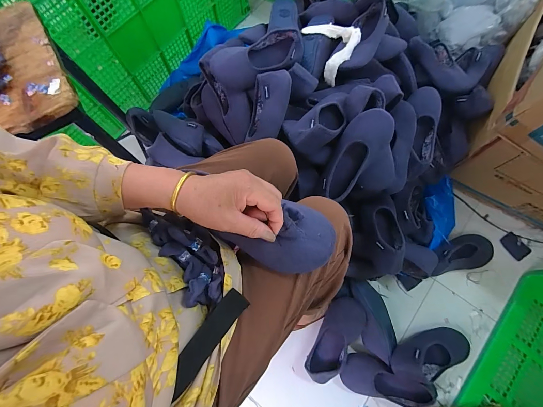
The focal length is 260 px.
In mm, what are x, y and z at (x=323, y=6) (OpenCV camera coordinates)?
(153, -583, 754)

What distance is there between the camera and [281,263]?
1.089 feet

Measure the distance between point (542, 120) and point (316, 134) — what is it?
470mm

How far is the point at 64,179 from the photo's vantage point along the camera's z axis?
26.0cm

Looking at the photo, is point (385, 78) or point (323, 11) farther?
point (323, 11)

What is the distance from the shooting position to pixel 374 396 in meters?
0.707

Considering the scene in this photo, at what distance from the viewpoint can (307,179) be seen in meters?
0.675

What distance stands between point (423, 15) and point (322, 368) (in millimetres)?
1295

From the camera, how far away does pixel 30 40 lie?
1.558 feet

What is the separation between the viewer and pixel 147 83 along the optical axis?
102.2 centimetres

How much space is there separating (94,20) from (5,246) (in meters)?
0.872

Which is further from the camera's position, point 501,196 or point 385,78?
point 501,196

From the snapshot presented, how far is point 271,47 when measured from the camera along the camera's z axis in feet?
2.203

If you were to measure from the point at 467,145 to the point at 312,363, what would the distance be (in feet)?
2.531

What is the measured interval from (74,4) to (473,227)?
1375 millimetres

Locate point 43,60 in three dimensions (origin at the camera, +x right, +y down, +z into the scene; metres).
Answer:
(-0.412, -0.259, 0.462)

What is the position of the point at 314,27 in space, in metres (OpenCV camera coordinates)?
(0.122, -0.499, 0.724)

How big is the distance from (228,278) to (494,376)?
88.1 centimetres

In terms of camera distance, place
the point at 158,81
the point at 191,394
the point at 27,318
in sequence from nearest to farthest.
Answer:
1. the point at 27,318
2. the point at 191,394
3. the point at 158,81

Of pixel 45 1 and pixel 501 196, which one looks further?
pixel 501 196

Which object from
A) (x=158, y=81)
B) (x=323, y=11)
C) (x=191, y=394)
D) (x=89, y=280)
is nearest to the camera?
(x=89, y=280)

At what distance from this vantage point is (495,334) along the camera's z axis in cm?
76.3

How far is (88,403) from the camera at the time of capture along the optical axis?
163mm
